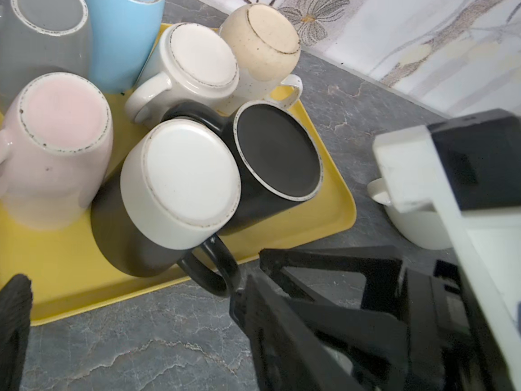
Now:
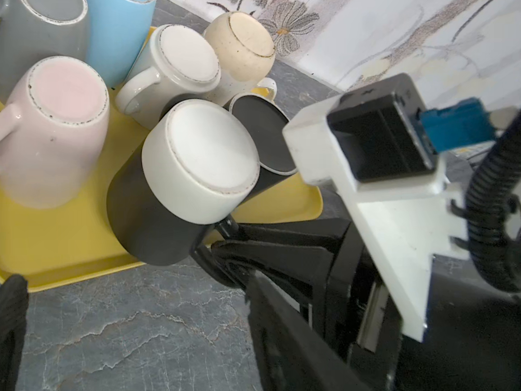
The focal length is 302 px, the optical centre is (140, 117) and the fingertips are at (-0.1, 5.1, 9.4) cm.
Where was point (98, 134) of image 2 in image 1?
[100, 157]
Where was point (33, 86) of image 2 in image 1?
[25, 111]
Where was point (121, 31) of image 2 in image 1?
[127, 34]
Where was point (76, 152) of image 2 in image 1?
[75, 177]
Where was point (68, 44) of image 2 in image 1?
[68, 54]
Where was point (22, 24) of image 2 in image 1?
[17, 36]
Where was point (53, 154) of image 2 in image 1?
[51, 181]
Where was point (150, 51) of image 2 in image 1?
[159, 55]
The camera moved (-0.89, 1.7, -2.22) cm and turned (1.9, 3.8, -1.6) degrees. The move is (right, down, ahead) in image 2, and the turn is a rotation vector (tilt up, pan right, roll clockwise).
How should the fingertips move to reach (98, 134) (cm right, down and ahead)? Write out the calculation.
Match in image 1: (100, 157)
Lens distortion: small
Corrected for the turn = (100, 157) rotated by (-1.9, -3.8, 1.6) degrees = (78, 166)
Disparity in y = 166 - 134 = 32 px
Pixels from centre = 166 - 117 = 49 px
Depth = (focal length · move down - pixels from centre · move ahead) / disparity = (302 · 1.7 - 49 · (-2.22)) / 32 = (513.4 - (-108.78)) / 32 = 622.18 / 32 = 19.4 cm
Right of the camera = (x - centre x) · depth / focal length = (98 - 140) · 19.4 / 302 = -2.7 cm
Down from the camera = (y - centre y) · depth / focal length = (134 - 117) · 19.4 / 302 = 1.1 cm
Offset = (right, down, depth) - fingertips = (-2.7, 1.1, 19.4) - (-0.1, 5.1, 9.4) = (-2.6, -4.0, 10.0) cm
Would the fingertips close on that exact spot? no
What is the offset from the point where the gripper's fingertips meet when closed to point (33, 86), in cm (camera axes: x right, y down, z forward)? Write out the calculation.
Match in image 1: (25, 111)
Lens distortion: small
Corrected for the turn = (25, 111) rotated by (-1.9, -3.8, 1.6) degrees = (2, 117)
Disparity in x = 2 - 33 = -31 px
Pixels from centre = 2 - 140 = -138 px
Depth = (focal length · move right - pixels from centre · move ahead) / disparity = (302 · (-0.89) - (-138) · (-2.22)) / (-31) = (-268.78 - 306.36) / (-31) = -575.14 / (-31) = 18.6 cm
Right of the camera = (x - centre x) · depth / focal length = (33 - 140) · 18.6 / 302 = -6.6 cm
Down from the camera = (y - centre y) · depth / focal length = (86 - 117) · 18.6 / 302 = -1.9 cm
Offset = (right, down, depth) - fingertips = (-6.6, -1.9, 18.6) - (-0.1, 5.1, 9.4) = (-6.5, -7.0, 9.2) cm
Would the fingertips close on that exact spot? no
